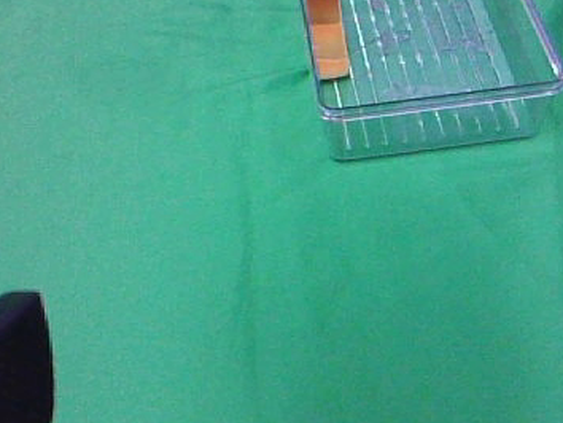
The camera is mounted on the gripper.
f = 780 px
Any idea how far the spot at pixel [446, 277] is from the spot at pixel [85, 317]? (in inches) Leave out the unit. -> 7.2
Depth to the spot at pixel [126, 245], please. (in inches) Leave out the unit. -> 16.8
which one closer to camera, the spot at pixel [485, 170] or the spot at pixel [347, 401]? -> spot at pixel [347, 401]
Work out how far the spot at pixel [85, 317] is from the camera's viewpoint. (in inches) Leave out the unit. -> 15.9
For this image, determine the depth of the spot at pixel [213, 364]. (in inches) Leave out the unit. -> 15.1
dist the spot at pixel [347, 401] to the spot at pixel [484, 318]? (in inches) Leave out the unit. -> 3.1
